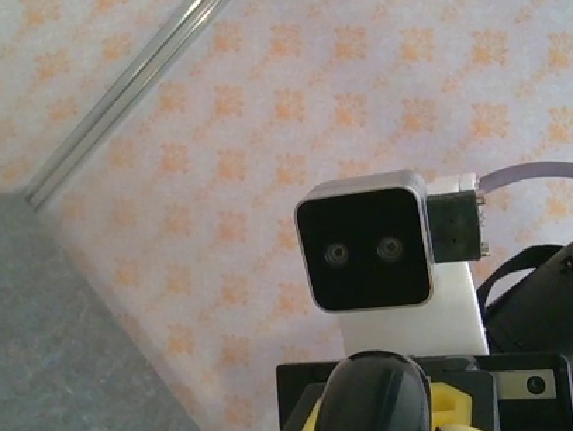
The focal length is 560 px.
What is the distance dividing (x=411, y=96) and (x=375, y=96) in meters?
0.051

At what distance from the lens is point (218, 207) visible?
33.51 inches

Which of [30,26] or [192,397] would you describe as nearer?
[30,26]

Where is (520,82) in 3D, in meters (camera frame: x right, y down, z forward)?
(0.306, -0.174, 0.720)

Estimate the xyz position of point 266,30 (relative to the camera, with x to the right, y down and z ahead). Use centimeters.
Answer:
(-2.8, -26.9, 82.9)

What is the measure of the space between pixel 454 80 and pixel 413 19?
4.05 inches

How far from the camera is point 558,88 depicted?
2.315ft

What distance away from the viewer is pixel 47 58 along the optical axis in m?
0.746

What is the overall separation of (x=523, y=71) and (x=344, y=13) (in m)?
0.257

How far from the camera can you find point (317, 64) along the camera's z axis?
80.6 centimetres

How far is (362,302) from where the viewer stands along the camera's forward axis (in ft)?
0.606

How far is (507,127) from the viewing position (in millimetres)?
724

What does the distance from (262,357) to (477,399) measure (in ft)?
2.319

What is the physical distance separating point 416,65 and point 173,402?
587mm

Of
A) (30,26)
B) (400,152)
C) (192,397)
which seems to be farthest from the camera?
(192,397)

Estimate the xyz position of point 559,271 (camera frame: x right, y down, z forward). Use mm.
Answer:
(122, 25, 240)

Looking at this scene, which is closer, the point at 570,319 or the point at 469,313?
the point at 469,313

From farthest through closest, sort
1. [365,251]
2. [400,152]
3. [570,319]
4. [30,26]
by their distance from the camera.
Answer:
[400,152] → [30,26] → [570,319] → [365,251]

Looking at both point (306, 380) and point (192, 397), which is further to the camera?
point (192, 397)

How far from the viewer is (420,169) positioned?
75.9 cm

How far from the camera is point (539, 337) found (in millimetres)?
232

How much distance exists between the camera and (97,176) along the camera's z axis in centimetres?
91.8

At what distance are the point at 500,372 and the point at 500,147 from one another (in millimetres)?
605
